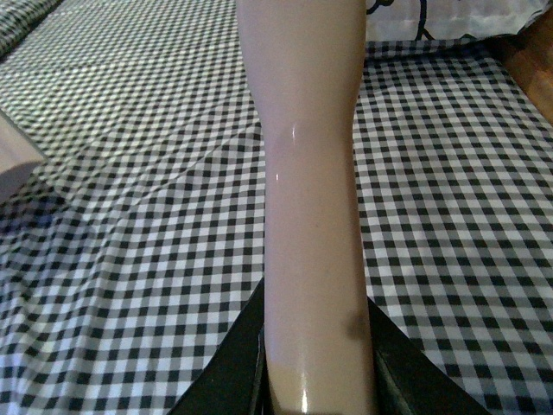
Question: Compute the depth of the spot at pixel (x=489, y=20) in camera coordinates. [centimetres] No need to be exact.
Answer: 44 cm

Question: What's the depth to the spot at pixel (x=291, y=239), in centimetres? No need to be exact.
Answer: 8 cm

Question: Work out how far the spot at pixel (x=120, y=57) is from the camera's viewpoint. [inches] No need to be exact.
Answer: 28 in

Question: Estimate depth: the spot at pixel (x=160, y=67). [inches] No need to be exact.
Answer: 26 in

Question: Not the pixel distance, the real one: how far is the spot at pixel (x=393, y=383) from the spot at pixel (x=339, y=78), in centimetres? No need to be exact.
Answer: 7 cm

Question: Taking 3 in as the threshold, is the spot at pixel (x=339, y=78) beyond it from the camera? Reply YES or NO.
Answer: YES

